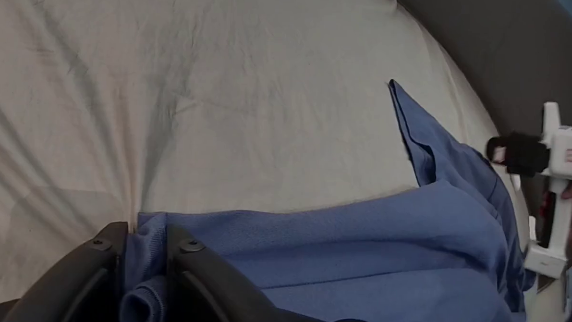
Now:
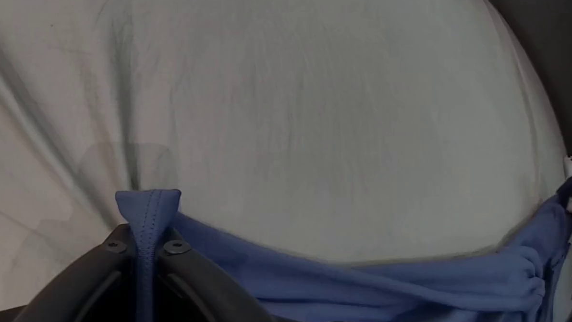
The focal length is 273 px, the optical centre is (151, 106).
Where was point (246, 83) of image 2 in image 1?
[176, 4]
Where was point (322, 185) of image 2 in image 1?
[228, 59]
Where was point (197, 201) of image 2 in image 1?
[133, 46]
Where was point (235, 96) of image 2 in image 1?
[167, 8]
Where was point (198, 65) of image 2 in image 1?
out of view
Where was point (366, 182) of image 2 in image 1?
[267, 68]
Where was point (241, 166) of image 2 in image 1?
[166, 36]
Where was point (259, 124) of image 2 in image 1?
[181, 22]
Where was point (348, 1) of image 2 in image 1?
out of view
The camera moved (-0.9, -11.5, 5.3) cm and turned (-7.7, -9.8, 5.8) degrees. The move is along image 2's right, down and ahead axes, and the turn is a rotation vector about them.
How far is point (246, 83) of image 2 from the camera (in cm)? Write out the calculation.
Match in image 1: (176, 4)
Lens distortion: small
With the camera's turn undone = (176, 4) rotated by (7.7, 9.8, -5.8) degrees = (214, -49)
Parallax in y = -49 - 83 = -132 px
Pixels from centre = -49 - 106 = -155 px
Depth = (focal length * move down - pixels from centre * move ahead) / parallax = (273 * (-11.5) - (-155) * 5.3) / (-132) = (-3139.5 - (-821.5)) / (-132) = -2318 / (-132) = 17.6 cm
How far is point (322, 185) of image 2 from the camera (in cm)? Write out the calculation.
Match in image 1: (228, 59)
Lens distortion: too large to triangulate
Depth ≈ 13.1 cm
